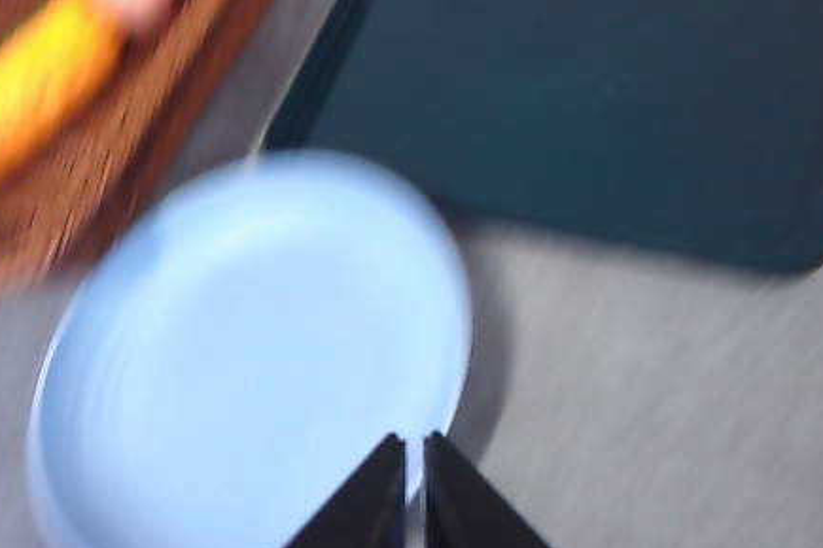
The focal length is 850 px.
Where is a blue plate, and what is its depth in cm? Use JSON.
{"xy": [279, 322], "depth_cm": 38.5}
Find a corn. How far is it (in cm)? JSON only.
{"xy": [57, 61], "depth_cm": 47.1}
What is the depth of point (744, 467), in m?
0.292
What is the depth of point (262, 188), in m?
0.400
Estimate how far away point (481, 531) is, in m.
0.089
